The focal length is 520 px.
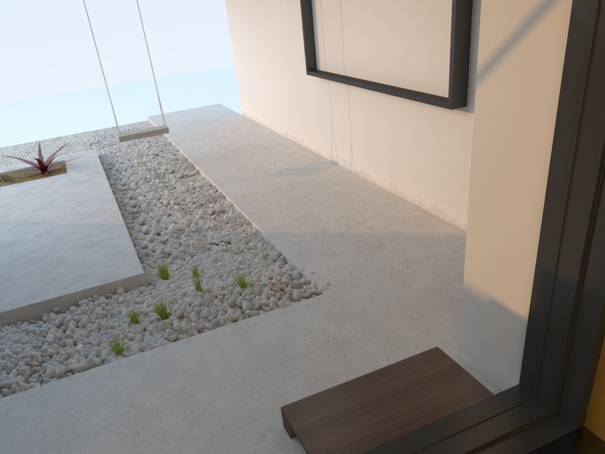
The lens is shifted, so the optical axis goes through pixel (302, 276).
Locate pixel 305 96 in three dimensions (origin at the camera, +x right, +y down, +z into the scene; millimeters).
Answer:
(31, -1686, 4898)

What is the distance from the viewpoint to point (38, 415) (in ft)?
7.12

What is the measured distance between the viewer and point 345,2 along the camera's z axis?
377cm

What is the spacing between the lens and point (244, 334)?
2.53 m

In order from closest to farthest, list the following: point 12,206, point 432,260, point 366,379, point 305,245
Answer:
point 366,379, point 432,260, point 305,245, point 12,206

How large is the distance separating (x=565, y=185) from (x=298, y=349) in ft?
4.40

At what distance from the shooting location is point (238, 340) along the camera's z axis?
2490 mm

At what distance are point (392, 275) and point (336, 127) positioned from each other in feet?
6.79

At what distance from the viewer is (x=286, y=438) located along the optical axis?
6.33 feet

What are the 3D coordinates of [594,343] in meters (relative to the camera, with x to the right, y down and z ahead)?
(0.84, 0.19, 1.50)

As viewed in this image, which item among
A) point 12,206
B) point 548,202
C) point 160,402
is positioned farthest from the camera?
point 12,206

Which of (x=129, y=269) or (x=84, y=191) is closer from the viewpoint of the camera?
(x=129, y=269)

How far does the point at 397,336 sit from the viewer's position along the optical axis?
240cm

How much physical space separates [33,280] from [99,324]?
71cm

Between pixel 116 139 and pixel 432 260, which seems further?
pixel 116 139

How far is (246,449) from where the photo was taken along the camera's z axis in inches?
74.8

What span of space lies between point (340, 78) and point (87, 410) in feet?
9.80

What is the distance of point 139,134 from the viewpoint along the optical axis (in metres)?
4.83

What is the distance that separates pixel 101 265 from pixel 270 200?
141cm

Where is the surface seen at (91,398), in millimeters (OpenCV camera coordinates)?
(-903, 523, 2229)

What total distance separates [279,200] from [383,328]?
1.89m

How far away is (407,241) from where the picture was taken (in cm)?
323
